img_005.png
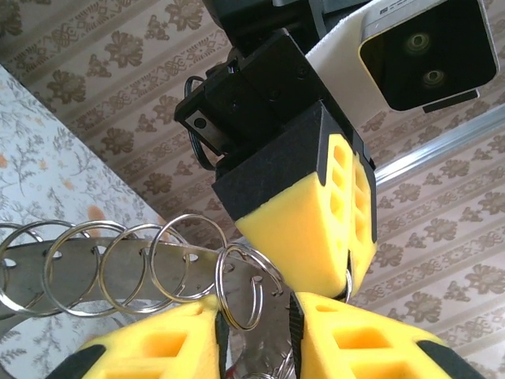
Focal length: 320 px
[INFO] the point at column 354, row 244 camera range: 0.114 m.
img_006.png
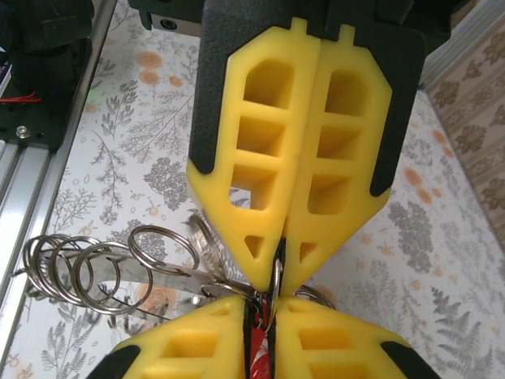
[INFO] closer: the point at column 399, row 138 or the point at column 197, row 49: The point at column 399, row 138.
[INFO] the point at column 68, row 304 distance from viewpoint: 0.293 m.
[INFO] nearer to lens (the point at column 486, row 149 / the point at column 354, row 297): The point at column 354, row 297.
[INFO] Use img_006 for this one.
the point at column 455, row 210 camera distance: 0.572 m.
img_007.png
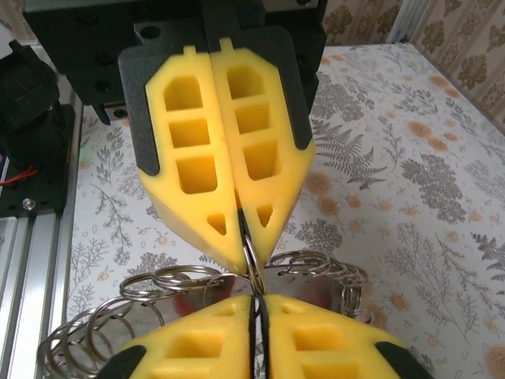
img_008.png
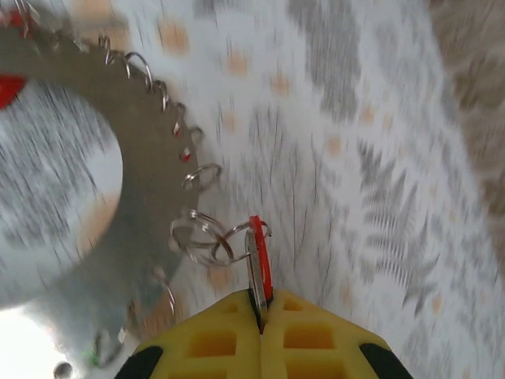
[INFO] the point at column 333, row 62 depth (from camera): 0.261 m.
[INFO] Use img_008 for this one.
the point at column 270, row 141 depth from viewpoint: 0.211 m.
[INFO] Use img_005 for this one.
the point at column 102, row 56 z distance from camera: 0.593 m.
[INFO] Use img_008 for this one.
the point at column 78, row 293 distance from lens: 0.138 m.
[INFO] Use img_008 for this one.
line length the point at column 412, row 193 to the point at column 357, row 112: 0.097 m.
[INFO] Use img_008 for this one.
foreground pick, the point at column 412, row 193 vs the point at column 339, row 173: The point at column 339, row 173.
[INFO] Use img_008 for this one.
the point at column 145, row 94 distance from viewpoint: 0.166 m.
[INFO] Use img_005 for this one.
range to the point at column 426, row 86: 0.135 m.
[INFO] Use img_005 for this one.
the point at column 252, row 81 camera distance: 0.133 m.
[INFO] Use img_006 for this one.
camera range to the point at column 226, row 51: 0.067 m.
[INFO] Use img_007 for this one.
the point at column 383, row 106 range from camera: 0.579 m.
